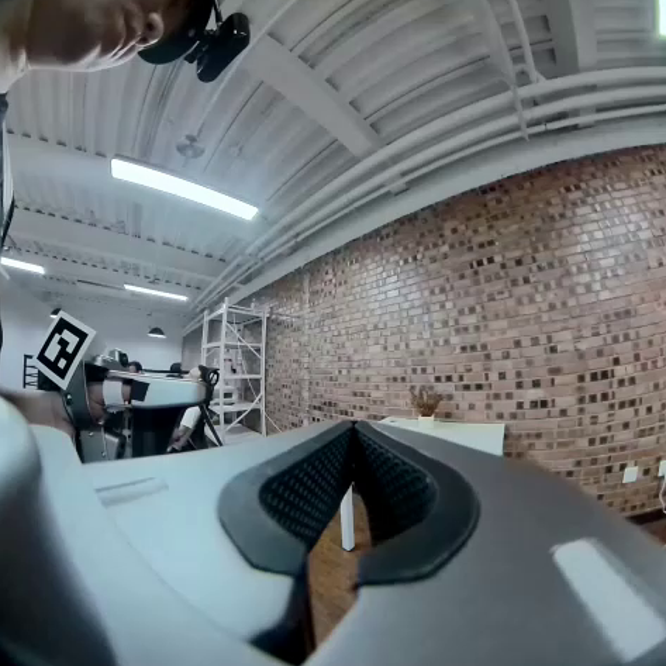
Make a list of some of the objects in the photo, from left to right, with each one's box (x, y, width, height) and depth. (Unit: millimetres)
1. white metal shelving rack: [201, 303, 67, 142], 2845 mm
2. dried plant in pot: [410, 386, 34, 42], 1274 mm

